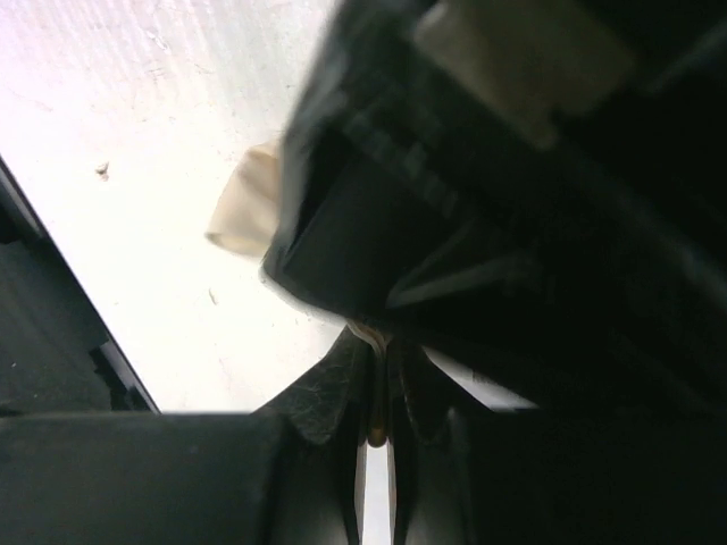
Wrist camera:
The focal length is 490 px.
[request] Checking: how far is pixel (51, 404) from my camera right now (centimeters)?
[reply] 24.7
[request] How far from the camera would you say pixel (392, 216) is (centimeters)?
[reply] 7.5
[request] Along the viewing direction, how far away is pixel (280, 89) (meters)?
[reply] 0.119
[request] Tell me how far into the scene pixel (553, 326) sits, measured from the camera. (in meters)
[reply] 0.068
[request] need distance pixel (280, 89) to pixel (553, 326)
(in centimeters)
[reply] 8.6
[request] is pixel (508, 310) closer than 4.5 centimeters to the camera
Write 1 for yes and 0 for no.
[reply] 0
